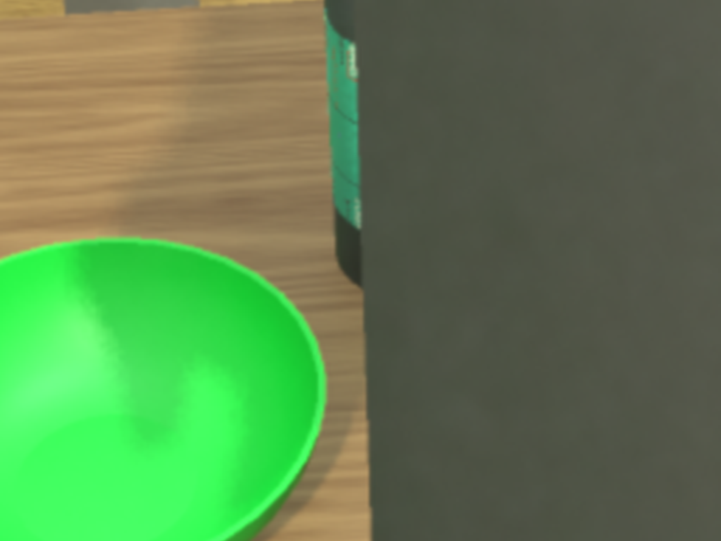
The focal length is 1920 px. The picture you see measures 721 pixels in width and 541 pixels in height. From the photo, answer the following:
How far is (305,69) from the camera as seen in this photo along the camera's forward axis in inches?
42.62

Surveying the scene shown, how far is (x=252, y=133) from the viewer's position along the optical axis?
1.042 metres

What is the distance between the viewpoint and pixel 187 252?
0.887m

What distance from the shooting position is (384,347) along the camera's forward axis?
2.138 ft

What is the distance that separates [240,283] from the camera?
0.879m

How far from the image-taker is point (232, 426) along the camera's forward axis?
874 millimetres

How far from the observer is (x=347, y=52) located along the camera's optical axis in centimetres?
85.4

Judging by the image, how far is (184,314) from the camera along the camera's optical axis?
2.947 feet

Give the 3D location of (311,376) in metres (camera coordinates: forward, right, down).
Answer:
(0.840, -0.021, 0.046)
